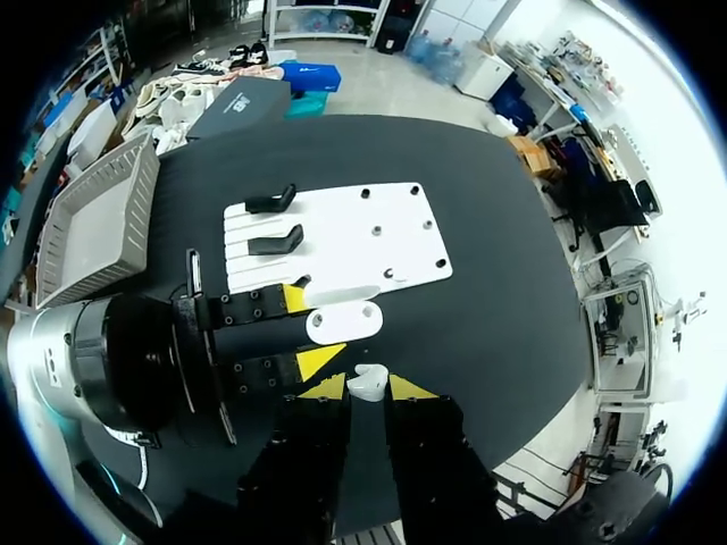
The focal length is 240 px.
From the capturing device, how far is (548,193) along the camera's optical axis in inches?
70.19

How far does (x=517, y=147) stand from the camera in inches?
58.86

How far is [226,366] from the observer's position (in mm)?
125

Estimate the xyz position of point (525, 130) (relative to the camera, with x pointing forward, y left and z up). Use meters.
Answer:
(1.799, -1.729, 1.714)

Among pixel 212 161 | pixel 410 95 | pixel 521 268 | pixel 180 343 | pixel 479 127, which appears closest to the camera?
pixel 180 343

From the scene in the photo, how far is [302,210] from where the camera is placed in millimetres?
300

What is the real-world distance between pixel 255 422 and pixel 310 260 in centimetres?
21.7

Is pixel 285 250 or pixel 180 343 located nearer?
pixel 180 343

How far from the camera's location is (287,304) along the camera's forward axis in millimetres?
144

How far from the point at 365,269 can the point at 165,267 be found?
28.5 cm

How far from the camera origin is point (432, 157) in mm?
393

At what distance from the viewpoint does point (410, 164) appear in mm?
375

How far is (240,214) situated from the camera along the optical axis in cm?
27.9

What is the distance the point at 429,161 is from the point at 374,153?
0.348ft

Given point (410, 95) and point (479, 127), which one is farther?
point (479, 127)

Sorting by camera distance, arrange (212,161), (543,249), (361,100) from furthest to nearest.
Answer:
1. (361,100)
2. (543,249)
3. (212,161)

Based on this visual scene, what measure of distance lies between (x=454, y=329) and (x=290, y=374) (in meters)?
0.25

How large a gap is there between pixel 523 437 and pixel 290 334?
44.6cm

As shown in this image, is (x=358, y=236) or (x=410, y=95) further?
(x=410, y=95)

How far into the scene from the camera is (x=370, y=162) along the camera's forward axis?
356mm

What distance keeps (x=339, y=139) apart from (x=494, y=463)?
630 mm

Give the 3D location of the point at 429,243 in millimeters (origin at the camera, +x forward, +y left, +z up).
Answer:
(334, -89, 60)

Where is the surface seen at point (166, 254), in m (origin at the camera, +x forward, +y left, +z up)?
(0.249, 0.287, 0.043)
